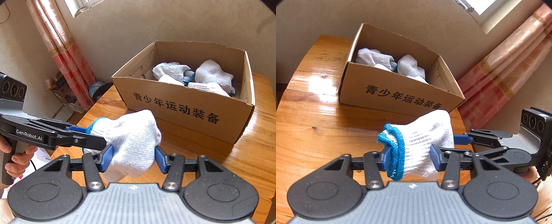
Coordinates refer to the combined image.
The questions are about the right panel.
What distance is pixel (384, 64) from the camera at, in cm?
32.6 cm or so.
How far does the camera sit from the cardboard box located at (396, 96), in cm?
26.6 cm or so.
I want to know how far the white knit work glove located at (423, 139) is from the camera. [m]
The camera is 0.155 m from the white knit work glove located at (423, 139).
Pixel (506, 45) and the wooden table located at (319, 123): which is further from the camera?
Probably pixel (506, 45).
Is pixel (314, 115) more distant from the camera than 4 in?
yes
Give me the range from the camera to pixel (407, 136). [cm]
Somewhere near 14.8 cm.
